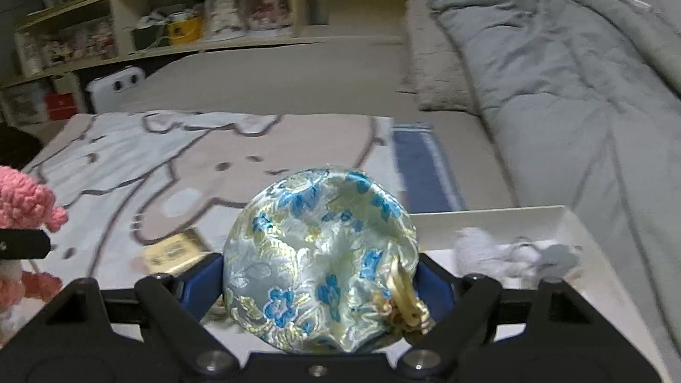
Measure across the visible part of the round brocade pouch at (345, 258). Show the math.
Physical size: about 7.3 cm
Edge pixels: (223, 279), (418, 246)
Size in the image = sqrt((418 - 223)^2 + (279 - 246)^2) = 198 px
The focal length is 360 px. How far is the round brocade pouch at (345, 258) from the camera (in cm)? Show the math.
Depth = focal length * physical size / size in the image = 360 * 7.3 / 198 = 13.3 cm
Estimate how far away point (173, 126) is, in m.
0.647
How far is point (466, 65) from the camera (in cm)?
65.4
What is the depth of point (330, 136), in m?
0.579
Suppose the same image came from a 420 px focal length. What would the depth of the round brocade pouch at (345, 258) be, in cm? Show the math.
Depth = focal length * physical size / size in the image = 420 * 7.3 / 198 = 15.5 cm
